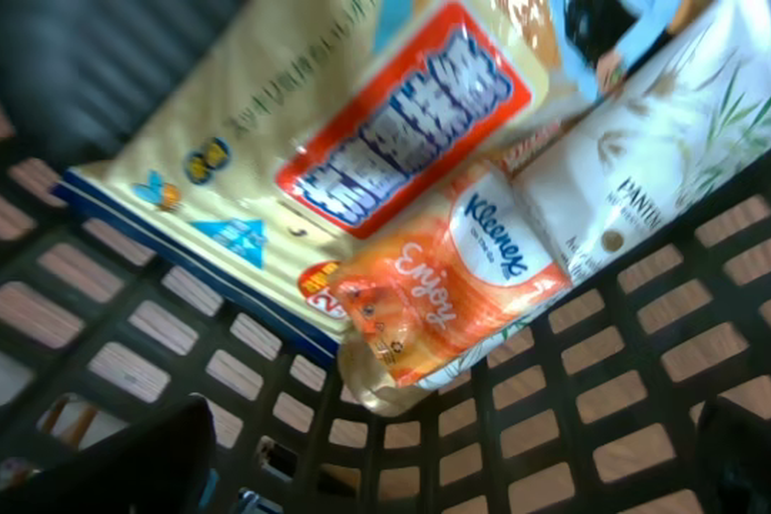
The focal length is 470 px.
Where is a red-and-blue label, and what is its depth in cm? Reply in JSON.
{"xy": [449, 92], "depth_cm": 15.2}
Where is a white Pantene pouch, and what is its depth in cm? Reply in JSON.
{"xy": [708, 106], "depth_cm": 16.4}
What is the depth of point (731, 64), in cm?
16.1
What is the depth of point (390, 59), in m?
0.14
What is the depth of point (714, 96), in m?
0.16
